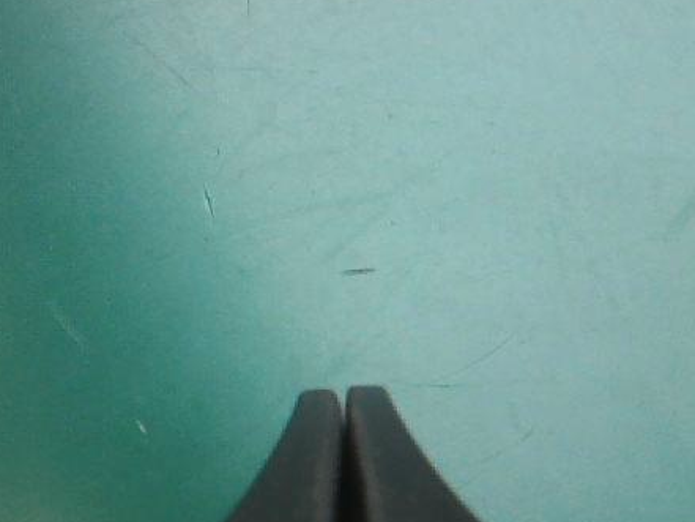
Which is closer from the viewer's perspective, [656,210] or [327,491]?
[327,491]

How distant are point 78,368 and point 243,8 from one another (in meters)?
0.124

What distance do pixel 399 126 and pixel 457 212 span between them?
3.3cm

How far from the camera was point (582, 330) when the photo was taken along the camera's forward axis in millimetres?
221

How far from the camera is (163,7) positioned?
0.822 ft

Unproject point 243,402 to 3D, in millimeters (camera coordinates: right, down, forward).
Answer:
(-28, 39, 213)

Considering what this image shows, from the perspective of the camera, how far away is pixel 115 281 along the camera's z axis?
223 millimetres

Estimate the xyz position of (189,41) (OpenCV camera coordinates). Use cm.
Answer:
(-5.0, -7.0, 24.7)

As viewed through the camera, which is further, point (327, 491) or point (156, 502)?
point (156, 502)

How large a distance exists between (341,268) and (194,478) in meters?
0.070

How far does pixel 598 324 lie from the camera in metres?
0.221

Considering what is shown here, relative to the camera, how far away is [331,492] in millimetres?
87

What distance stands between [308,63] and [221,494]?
0.131 m

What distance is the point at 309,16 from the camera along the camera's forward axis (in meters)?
0.250

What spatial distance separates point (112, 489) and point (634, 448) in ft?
0.454

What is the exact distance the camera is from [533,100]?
24.2 cm

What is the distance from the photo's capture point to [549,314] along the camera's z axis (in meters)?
0.222

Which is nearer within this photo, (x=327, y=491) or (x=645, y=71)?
(x=327, y=491)

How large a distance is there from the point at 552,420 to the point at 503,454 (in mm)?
17

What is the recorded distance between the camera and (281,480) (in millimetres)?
89

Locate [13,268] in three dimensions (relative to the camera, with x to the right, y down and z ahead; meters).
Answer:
(-0.096, 0.002, 0.224)
